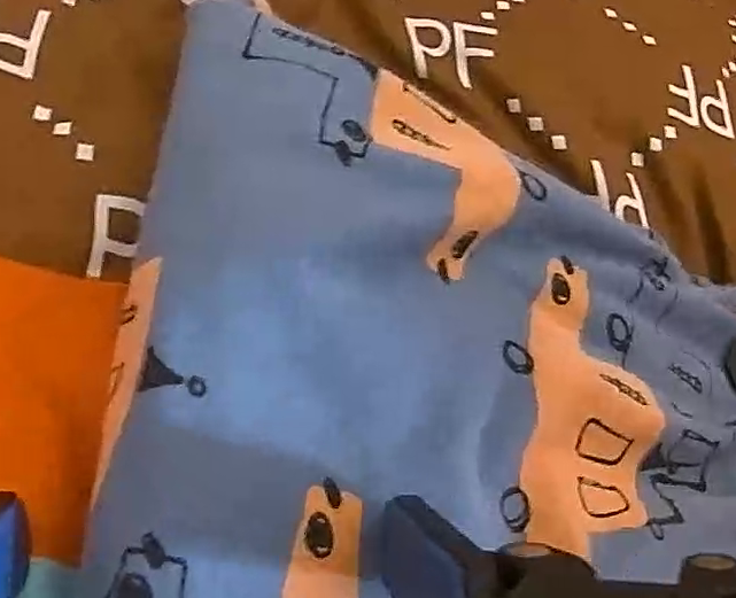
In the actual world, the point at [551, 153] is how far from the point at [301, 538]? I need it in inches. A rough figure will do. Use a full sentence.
The direct distance between the point at [551, 153] and the point at [301, 538] works out to 7 inches.

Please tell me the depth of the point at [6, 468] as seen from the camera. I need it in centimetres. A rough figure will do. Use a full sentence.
From where the picture was taken, the point at [6, 468] is about 16 centimetres away.

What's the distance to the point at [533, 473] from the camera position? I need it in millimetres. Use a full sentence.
The camera sees the point at [533, 473] at a depth of 191 millimetres.

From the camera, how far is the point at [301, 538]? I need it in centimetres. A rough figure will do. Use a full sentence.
From where the picture was taken, the point at [301, 538] is about 16 centimetres away.

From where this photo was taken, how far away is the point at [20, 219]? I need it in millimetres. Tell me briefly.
The depth of the point at [20, 219] is 191 millimetres.

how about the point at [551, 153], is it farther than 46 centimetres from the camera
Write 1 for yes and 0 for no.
0

